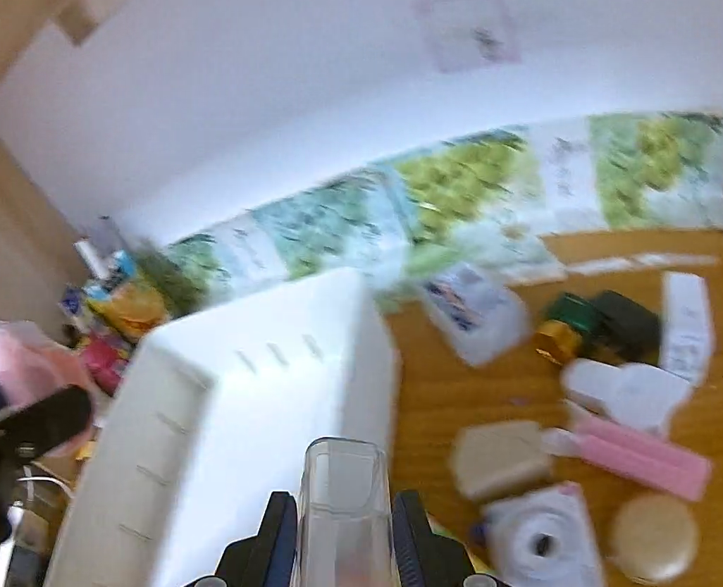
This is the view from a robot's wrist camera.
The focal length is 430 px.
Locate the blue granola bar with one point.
Not in frame.

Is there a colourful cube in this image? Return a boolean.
False

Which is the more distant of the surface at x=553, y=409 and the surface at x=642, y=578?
The surface at x=553, y=409.

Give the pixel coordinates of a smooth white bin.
x=227, y=401

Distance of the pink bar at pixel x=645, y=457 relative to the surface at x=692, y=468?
About 3.0 cm.

